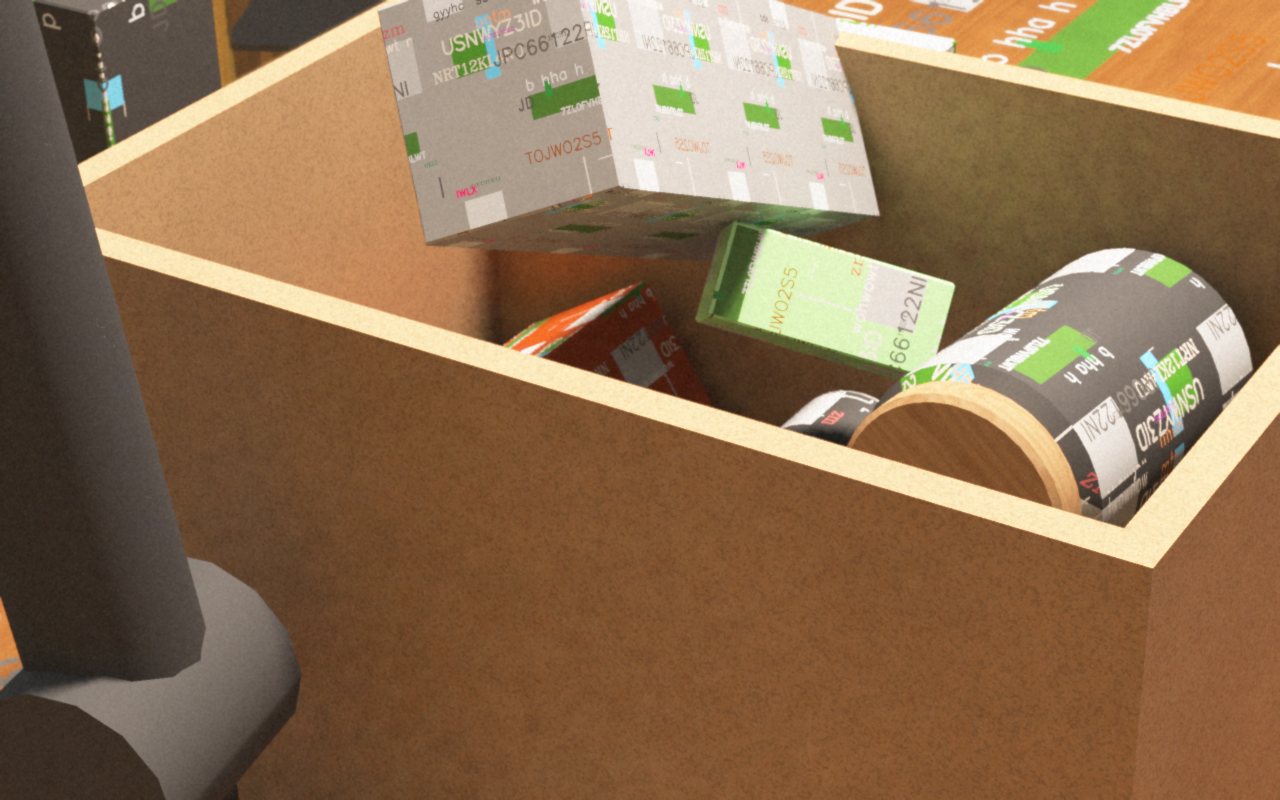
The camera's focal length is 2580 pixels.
Where along the depth axis is the jar at (1073, 388), counting from the camera, in cm? Tell me briefly. Seen from the camera, the jar at (1073, 388) lies at a depth of 75.8 centimetres.
Where along the depth axis is the box at (823, 301), counting from the camera, in cm? Tell me briefly. Seen from the camera, the box at (823, 301) lies at a depth of 81.4 centimetres.
The box at (823, 301): how wide, in cm? Tell me briefly. For the box at (823, 301), the width is 3.4 centimetres.
